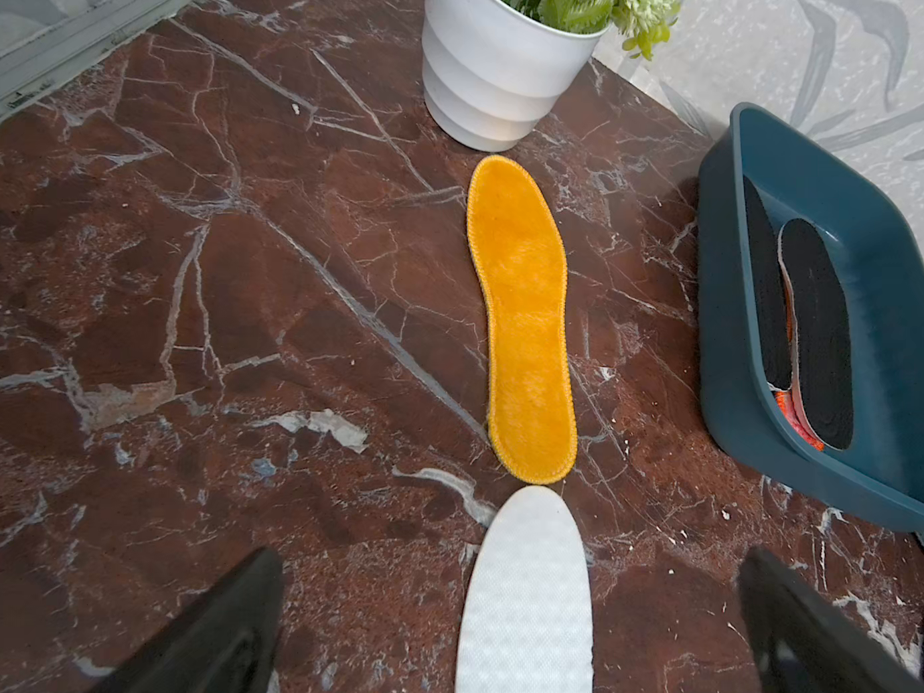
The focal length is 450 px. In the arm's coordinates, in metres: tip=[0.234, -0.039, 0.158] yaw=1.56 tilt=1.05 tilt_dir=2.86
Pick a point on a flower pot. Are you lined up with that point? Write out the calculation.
Flower pot: pixel (501, 63)
Where the gripper would land if it went straight down: (381, 586)
Offset right in the image ≈ 0.020 m
Offset up in the image ≈ 0.274 m
Image right, in the arm's axes = (cos(yaw), sin(yaw)) = (cos(1.56), sin(1.56)) = (0.011, 1.000)
Image up, in the arm's axes = (-sin(yaw), cos(yaw)) = (-1.000, 0.011)
Move = offset right × image right + offset up × image up = 0.020 × (0.011, 1.000) + 0.274 × (-1.000, 0.011) = (-0.274, 0.023) m
Goal = tip + move = (0.234, -0.039) + (-0.274, 0.023) = (-0.040, -0.016) m
Length of the move = √((-0.274)² + 0.023²) = 0.275 m
Lined up (within 0.02 m)? 0.275 ≥ 0.02, so no
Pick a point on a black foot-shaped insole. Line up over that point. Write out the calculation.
Black foot-shaped insole: pixel (769, 292)
Where the gripper would land if it went straight down: (381, 586)
Offset right in the image ≈ 0.297 m
Offset up in the image ≈ 0.212 m
Image right, in the arm's axes = (cos(yaw), sin(yaw)) = (cos(1.56), sin(1.56)) = (0.011, 1.000)
Image up, in the arm's axes = (-sin(yaw), cos(yaw)) = (-1.000, 0.011)
Move = offset right × image right + offset up × image up = 0.297 × (0.011, 1.000) + 0.212 × (-1.000, 0.011) = (-0.209, 0.299) m
Goal = tip + move = (0.234, -0.039) + (-0.209, 0.299) = (0.025, 0.260) m
Length of the move = √((-0.209)² + 0.299²) = 0.365 m
Lined up before moving (within 0.02 m)? 0.365 ≥ 0.02, so no
